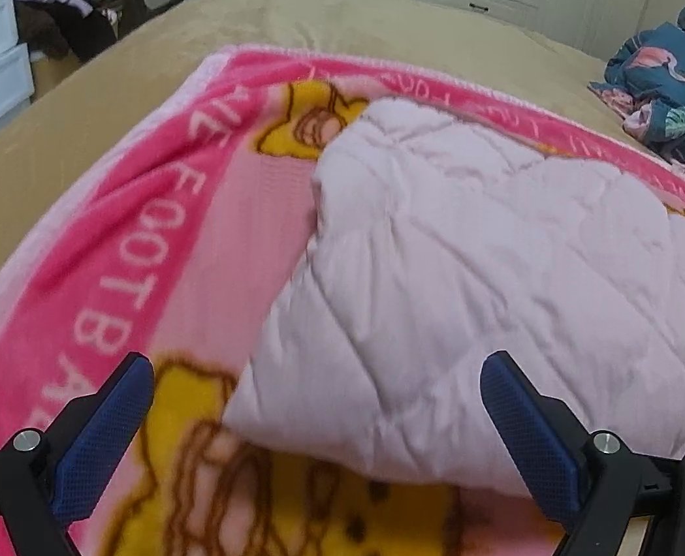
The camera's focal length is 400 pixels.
[request] Measure the point at (46,331) to the bear-print blanket near (159,250), straight line. I need it in cm.
[reply] 11 centimeters
[request] what is distance between the point at (168,273) and the point at (25,210)
I need it in cm.
[reply] 19 centimeters
[request] i need the depth for the bear-print blanket near (159,250)
I need it in cm.
[reply] 29 centimeters
[request] I'd like to know the distance between the point at (76,78) and the point at (446,274). I need it in cm.
[reply] 69 centimeters
[request] is the camera less than 30 centimeters away from the point at (484,301)
Answer yes or no.
[reply] yes
[request] i need the depth for the point at (76,78)
I need it in cm.
[reply] 51 centimeters
